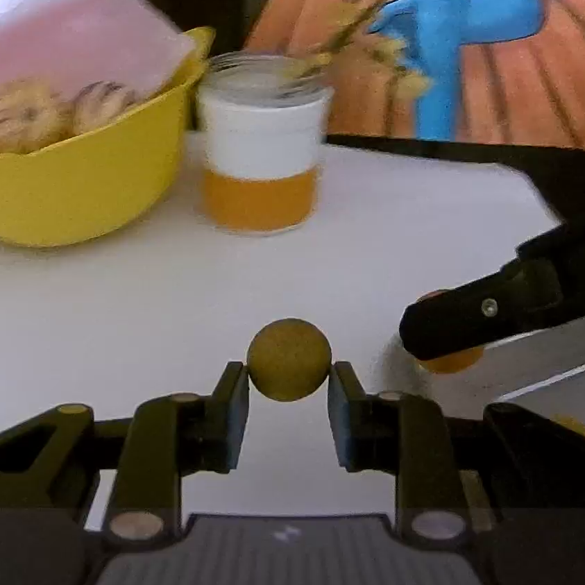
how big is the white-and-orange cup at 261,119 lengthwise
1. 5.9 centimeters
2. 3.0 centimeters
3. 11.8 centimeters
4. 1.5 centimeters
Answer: 3
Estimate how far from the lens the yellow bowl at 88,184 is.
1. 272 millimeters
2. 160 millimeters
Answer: 1
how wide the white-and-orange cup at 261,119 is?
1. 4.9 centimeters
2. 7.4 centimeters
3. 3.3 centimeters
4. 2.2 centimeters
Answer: 2
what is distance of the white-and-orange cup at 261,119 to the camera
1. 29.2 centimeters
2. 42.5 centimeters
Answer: 1
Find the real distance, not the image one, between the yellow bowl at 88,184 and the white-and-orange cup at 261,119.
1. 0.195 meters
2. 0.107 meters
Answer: 2
